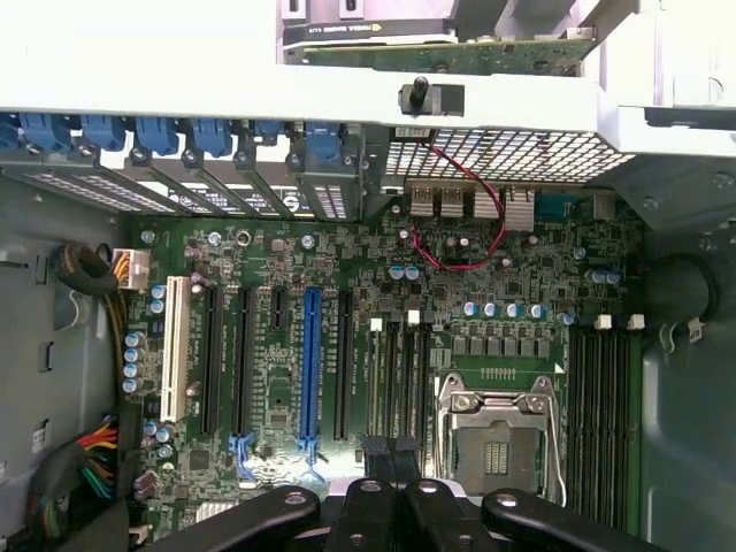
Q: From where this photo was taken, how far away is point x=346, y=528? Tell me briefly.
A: 8.2 cm from the camera.
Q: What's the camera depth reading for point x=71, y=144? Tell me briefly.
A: Its depth is about 17.3 cm.
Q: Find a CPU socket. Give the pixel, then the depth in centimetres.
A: x=497, y=442, 27.8 cm
